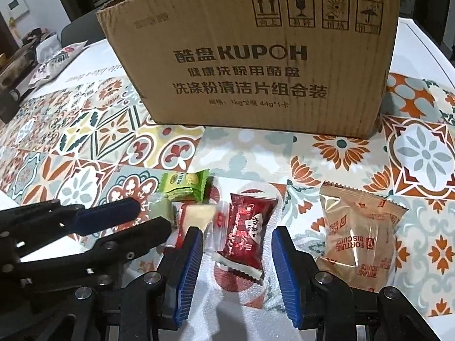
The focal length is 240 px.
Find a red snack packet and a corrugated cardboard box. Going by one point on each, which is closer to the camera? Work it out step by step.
Red snack packet: at (249, 212), depth ≈ 15.9 cm
Corrugated cardboard box: at (281, 40), depth ≈ 13.8 cm
Compare the depths: 13.8 < 15.9
Closer to the camera: corrugated cardboard box
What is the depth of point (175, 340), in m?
0.131
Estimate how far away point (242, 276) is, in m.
0.152
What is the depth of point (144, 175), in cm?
22.3
